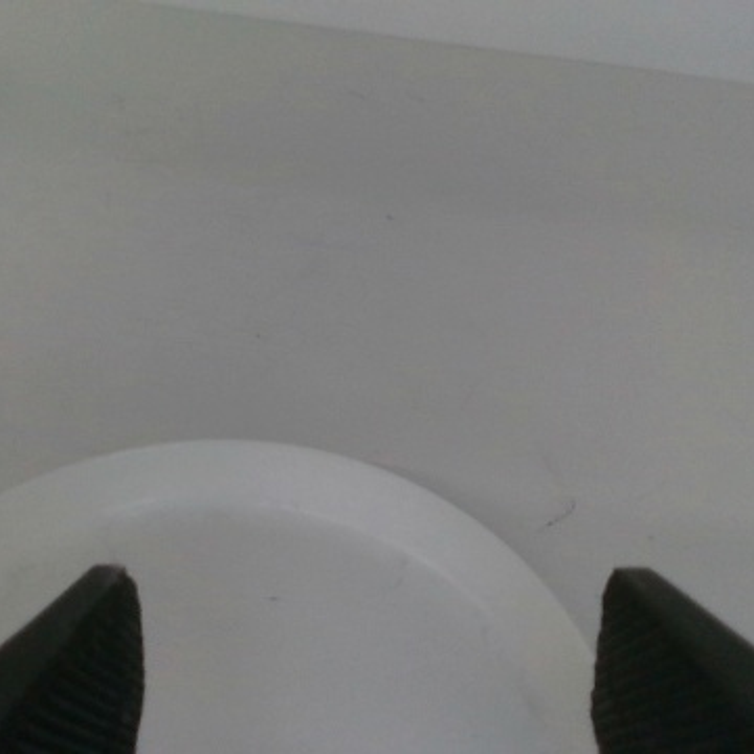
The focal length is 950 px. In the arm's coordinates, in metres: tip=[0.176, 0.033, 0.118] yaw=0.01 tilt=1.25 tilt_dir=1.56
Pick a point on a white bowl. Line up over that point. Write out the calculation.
White bowl: pixel (223, 587)
Spot straight below the gripper: below the picture
Offset right in the picture ≈ -0.027 m
Offset up in the picture ≈ 0.089 m
Picture right, in the arm's axes = (cos(yaw), sin(yaw)) = (cos(0.01), sin(0.01)) = (1.000, 0.010)
Picture up, in the arm's axes = (-sin(yaw), cos(yaw)) = (-0.010, 1.000)
Move = offset right × picture right + offset up × picture up = -0.027 × (1.000, 0.010) + 0.089 × (-0.010, 1.000) = (-0.028, 0.089) m
Goal = tip + move = (0.176, 0.033) + (-0.028, 0.089) = (0.148, 0.122) m
Distance to move = √((-0.028)² + 0.089²) = 0.093 m
Lined up to begin with (within 0.02 m)? 0.093 ≥ 0.02, so no
